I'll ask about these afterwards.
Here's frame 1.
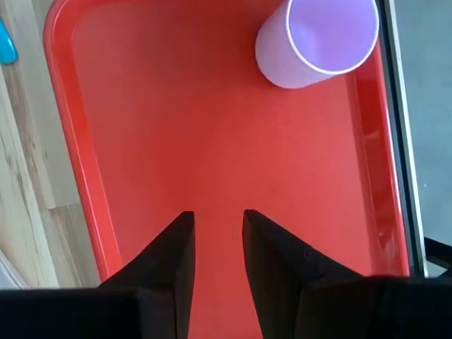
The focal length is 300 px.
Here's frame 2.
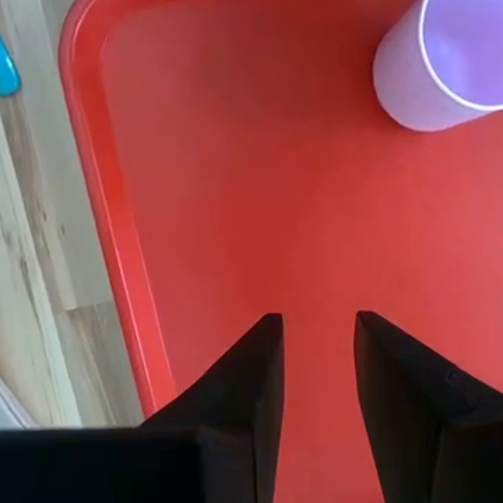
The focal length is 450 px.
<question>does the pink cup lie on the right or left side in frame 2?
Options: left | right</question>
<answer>right</answer>
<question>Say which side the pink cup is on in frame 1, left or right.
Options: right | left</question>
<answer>right</answer>
